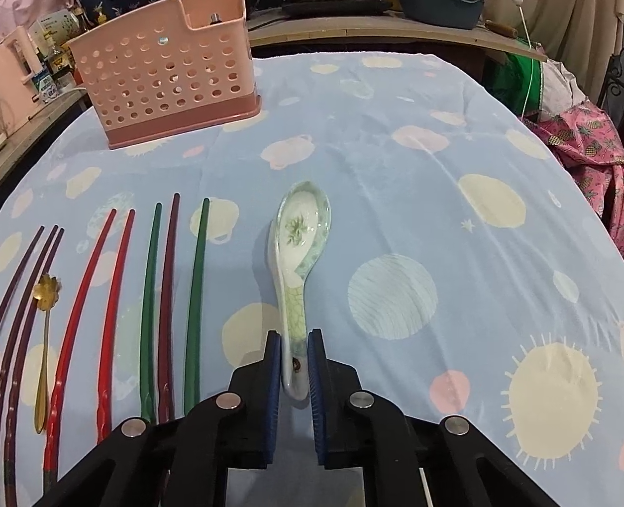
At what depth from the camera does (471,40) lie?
0.466 m

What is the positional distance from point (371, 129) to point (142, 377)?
0.813 ft

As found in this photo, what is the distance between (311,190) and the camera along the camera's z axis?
175mm

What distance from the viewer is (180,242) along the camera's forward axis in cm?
18.2

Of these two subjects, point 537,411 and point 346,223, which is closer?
point 537,411

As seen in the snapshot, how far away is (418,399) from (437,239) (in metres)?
0.092

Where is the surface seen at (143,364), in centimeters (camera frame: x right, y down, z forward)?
(-8.6, 5.7, 13.3)

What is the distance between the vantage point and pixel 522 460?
0.293ft

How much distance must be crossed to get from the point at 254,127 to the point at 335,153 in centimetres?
9.0

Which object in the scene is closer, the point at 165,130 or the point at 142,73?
the point at 142,73

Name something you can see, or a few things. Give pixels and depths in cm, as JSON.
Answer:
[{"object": "white ceramic spoon", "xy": [300, 249], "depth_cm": 15.8}]

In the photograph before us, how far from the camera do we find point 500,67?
0.609 m

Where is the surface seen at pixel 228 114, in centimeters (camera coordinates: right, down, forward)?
(-8.3, -14.2, 28.4)

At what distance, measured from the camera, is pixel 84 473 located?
3.8 cm

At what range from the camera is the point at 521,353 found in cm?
12.1

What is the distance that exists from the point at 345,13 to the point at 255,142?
646 millimetres

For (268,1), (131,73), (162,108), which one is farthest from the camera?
(268,1)

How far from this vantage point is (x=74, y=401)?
0.389ft
